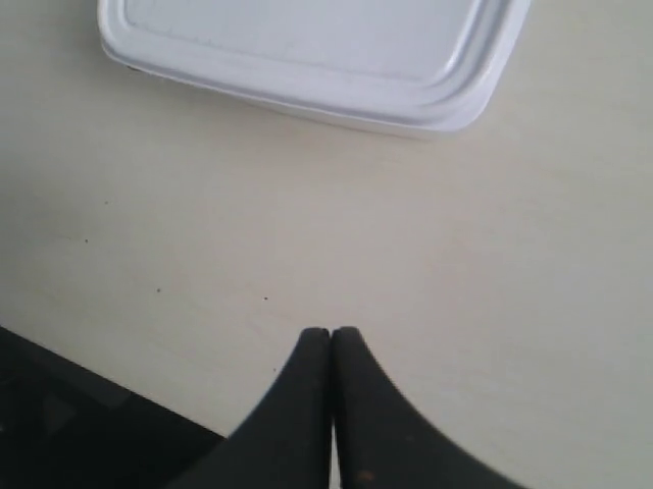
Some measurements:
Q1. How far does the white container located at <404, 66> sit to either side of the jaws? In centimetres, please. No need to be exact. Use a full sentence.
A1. The left/right gap between the gripper fingers and the white container located at <404, 66> measures 3 centimetres right.

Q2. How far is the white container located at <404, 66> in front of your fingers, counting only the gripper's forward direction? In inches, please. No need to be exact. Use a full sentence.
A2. The forward distance from the fingertips along the approach axis to the white container located at <404, 66> is 4 inches.

